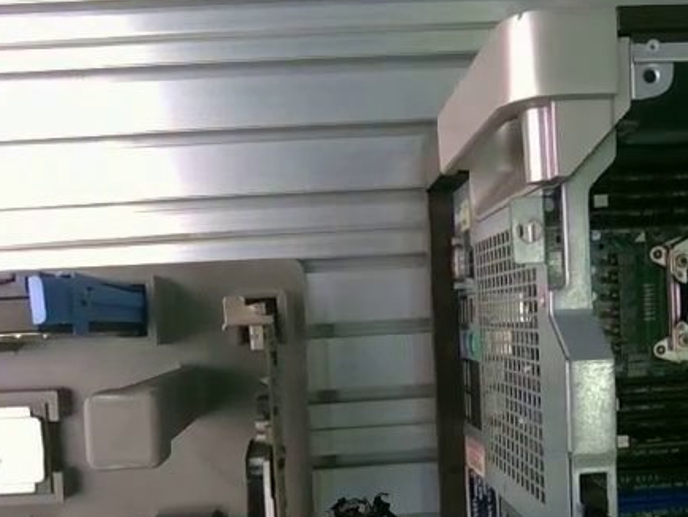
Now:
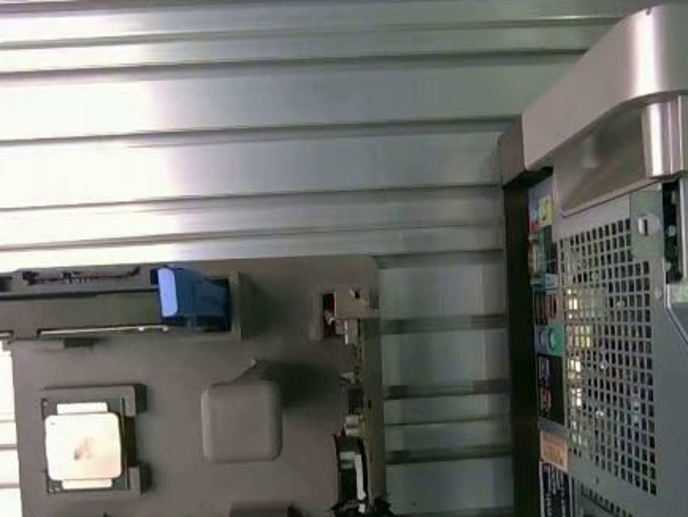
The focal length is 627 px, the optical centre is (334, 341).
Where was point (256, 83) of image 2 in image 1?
[181, 87]
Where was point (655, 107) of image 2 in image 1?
[532, 112]
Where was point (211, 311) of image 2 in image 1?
[118, 317]
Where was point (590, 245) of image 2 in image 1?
[496, 249]
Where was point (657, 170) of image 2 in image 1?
[535, 176]
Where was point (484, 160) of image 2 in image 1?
[411, 164]
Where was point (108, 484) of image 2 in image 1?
[31, 489]
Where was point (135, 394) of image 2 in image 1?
[58, 398]
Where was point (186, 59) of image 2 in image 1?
[113, 63]
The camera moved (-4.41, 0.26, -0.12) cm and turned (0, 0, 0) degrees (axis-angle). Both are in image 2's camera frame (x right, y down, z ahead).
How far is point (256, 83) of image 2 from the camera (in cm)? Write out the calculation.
Same point in image 1: (181, 87)
Lens distortion: small
Without the rotation = (181, 87) rotated by (0, 0, 0) degrees = (181, 87)
Parallax in x = 181 - 256 = -75 px
Pixels from centre = 181 - 334 = -153 px
Depth = (focal length * move right - pixels from centre * move ahead) / parallax = (627 * (-4.41) - (-153) * (-0.12)) / (-75) = (-2765.07 - 18.36) / (-75) = -2783.43 / (-75) = 37.1 cm
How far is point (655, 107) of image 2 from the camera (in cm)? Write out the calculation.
Same point in image 1: (532, 112)
Lens distortion: small
Without the rotation = (532, 112) rotated by (0, 0, 0) degrees = (532, 112)
Parallax in x = 532 - 655 = -123 px
Pixels from centre = 532 - 334 = 198 px
Depth = (focal length * move right - pixels from centre * move ahead) / parallax = (627 * (-4.41) - 198 * (-0.12)) / (-123) = (-2765.07 - (-23.76)) / (-123) = -2741.31 / (-123) = 22.3 cm
